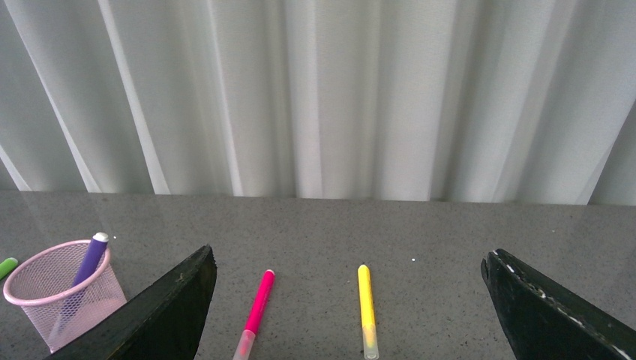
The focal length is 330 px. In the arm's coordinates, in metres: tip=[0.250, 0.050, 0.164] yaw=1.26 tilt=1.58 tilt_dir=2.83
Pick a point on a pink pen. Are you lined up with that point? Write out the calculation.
Pink pen: pixel (248, 335)
Where the gripper would land, going straight down: below the picture
Gap right in the picture ≈ -0.106 m
Gap up in the picture ≈ 0.159 m
Picture right, in the arm's axes = (cos(yaw), sin(yaw)) = (cos(1.26), sin(1.26)) = (0.306, 0.952)
Picture up, in the arm's axes = (-sin(yaw), cos(yaw)) = (-0.952, 0.306)
Move = gap right · picture right + gap up · picture up = -0.106 · (0.306, 0.952) + 0.159 · (-0.952, 0.306) = (-0.184, -0.052) m
New position = tip + move = (0.250, 0.050) + (-0.184, -0.052) = (0.066, -0.002) m
Length of the move = √((-0.184)² + (-0.052)²) = 0.191 m
Lined up (within 0.02 m)? 0.191 ≥ 0.02, so no
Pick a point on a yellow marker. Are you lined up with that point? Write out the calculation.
Yellow marker: pixel (370, 339)
Where the gripper would land, going straight down: below the picture
Gap right in the picture ≈ 0.025 m
Gap up in the picture ≈ 0.153 m
Picture right, in the arm's axes = (cos(yaw), sin(yaw)) = (cos(1.26), sin(1.26)) = (0.306, 0.952)
Picture up, in the arm's axes = (-sin(yaw), cos(yaw)) = (-0.952, 0.306)
Move = gap right · picture right + gap up · picture up = 0.025 · (0.306, 0.952) + 0.153 · (-0.952, 0.306) = (-0.138, 0.071) m
New position = tip + move = (0.250, 0.050) + (-0.138, 0.071) = (0.112, 0.121) m
Length of the move = √((-0.138)² + 0.071²) = 0.155 m
Lined up (within 0.02 m)? 0.155 ≥ 0.02, so no
